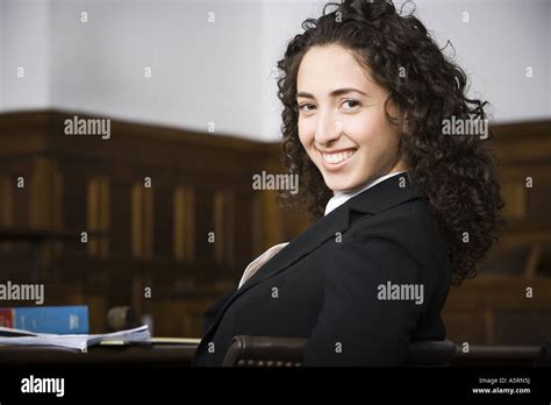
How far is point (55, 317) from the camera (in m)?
3.009
